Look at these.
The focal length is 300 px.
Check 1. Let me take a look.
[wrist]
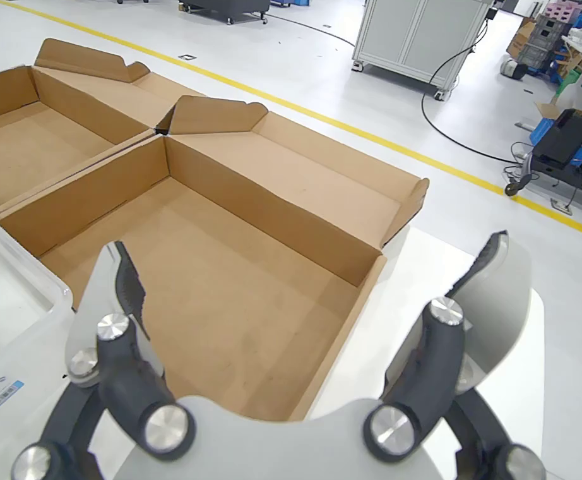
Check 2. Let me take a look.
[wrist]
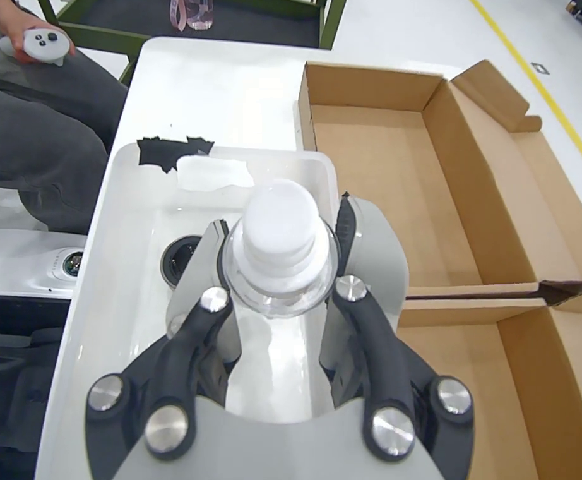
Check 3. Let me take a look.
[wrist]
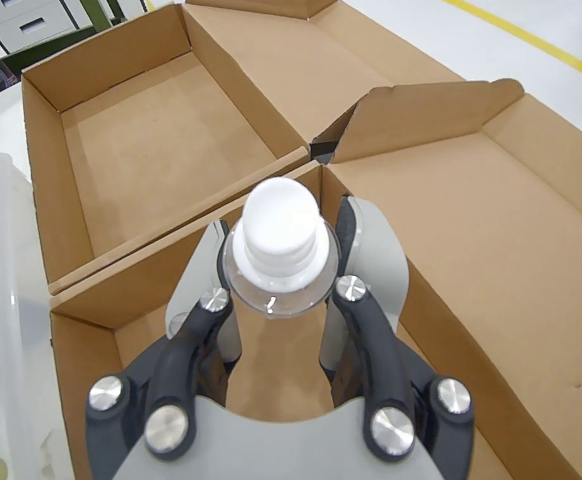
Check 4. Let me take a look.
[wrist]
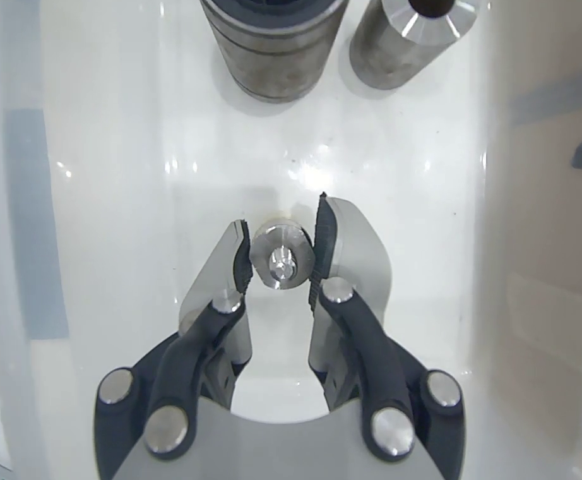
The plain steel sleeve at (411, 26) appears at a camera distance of 0.10 meters.
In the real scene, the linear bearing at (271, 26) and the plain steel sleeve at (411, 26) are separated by 0.05 meters, point to point.
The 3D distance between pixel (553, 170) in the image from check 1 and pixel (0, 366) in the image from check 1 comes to 2.28 meters.
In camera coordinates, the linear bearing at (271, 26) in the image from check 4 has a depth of 0.08 meters.
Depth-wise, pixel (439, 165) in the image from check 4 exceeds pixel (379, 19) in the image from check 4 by 0.06 meters.
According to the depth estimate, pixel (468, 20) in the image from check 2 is 1.97 meters from the camera.
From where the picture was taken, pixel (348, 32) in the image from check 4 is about 0.15 meters away.
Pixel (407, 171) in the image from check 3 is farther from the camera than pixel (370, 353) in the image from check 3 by 0.16 meters.
